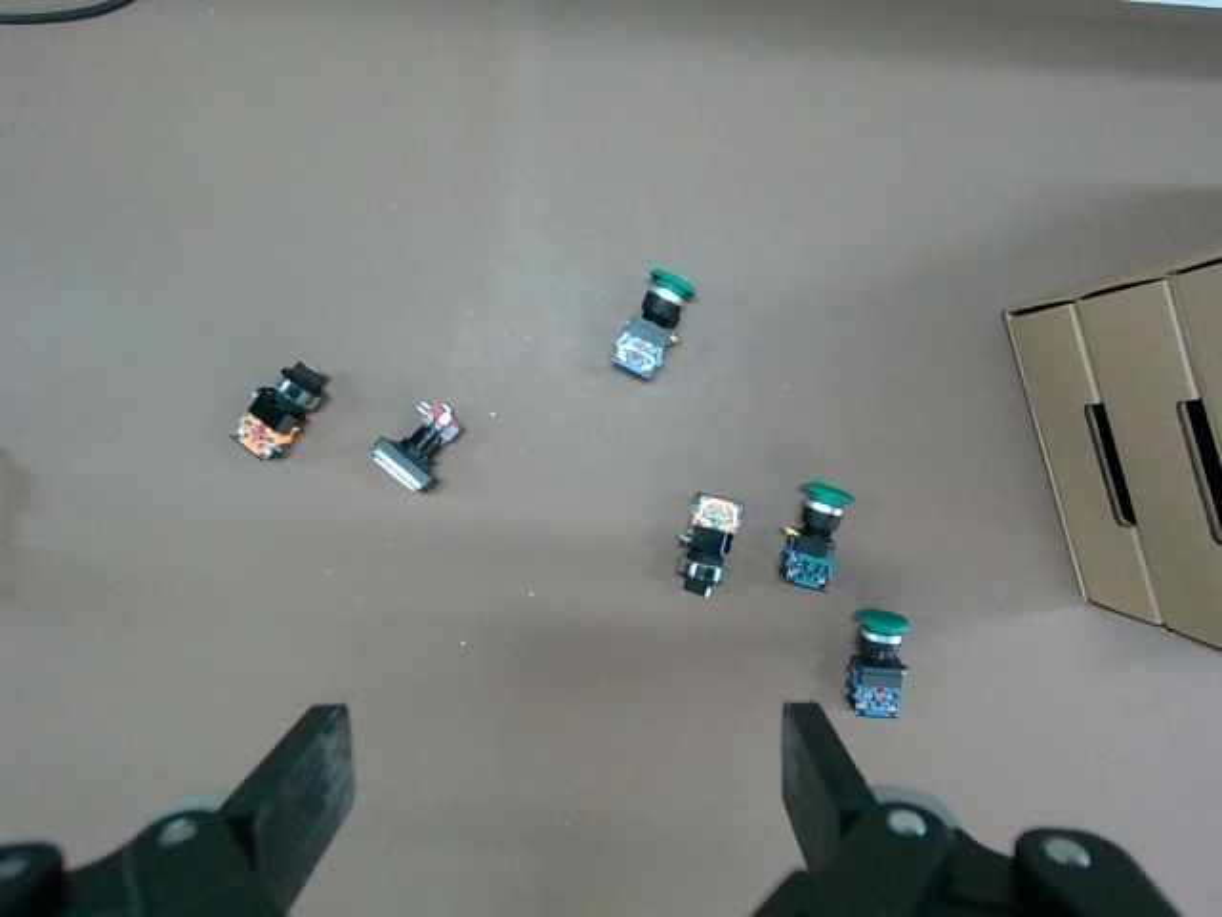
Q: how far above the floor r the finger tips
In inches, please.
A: The drop is 16.6 inches.
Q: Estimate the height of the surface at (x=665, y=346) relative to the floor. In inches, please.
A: It's 0.9 inches up.
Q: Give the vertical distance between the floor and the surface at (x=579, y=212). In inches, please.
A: Its height is 0.0 inches.
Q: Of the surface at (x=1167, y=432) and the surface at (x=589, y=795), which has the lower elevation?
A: The surface at (x=589, y=795) is lower.
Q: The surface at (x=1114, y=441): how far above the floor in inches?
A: It's 3.5 inches up.
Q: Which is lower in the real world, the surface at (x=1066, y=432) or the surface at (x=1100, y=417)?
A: It's the surface at (x=1066, y=432).
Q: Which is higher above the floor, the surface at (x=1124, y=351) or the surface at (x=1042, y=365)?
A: It's the surface at (x=1124, y=351).
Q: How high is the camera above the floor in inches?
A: It's 22.9 inches up.
